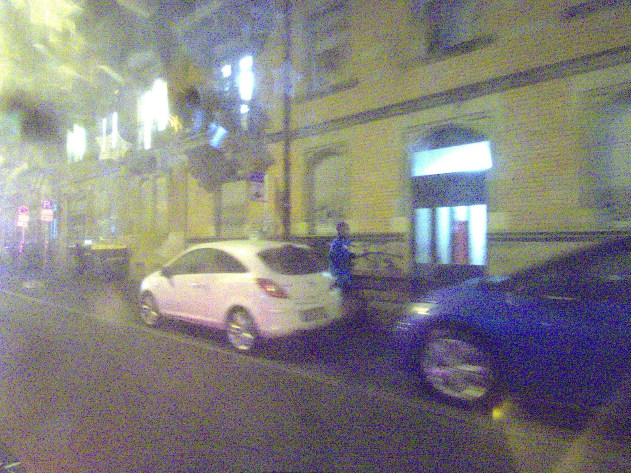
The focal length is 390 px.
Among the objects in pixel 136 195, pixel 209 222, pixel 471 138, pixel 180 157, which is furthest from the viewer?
pixel 136 195

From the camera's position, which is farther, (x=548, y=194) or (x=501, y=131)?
(x=501, y=131)

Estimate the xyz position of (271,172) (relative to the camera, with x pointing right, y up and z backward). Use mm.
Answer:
(-1158, 1608, -10127)

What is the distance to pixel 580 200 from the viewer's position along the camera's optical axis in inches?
250

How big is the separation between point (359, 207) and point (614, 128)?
447 cm

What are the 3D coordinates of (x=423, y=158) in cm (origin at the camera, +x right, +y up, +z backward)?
(230, 163, -860)

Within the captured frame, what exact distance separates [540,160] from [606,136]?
917 millimetres

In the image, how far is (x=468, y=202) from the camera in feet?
24.8

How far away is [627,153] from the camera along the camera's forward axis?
6.19m

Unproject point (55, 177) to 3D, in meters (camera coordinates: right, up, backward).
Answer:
(-14.10, 3.10, -20.54)

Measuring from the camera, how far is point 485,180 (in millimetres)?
7283

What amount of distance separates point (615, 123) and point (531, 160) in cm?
118

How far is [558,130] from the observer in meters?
6.54

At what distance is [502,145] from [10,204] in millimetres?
28025

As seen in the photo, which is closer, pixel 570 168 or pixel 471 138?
pixel 570 168

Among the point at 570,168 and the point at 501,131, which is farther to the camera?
the point at 501,131

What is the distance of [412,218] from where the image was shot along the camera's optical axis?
26.8ft

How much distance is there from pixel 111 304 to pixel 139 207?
21.2ft

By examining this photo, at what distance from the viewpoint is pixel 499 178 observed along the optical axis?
23.1 feet

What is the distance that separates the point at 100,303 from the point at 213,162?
501cm

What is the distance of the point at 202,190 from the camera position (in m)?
12.2

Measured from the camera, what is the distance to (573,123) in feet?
21.1

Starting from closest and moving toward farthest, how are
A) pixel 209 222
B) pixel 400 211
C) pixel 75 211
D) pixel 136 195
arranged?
pixel 400 211
pixel 209 222
pixel 136 195
pixel 75 211
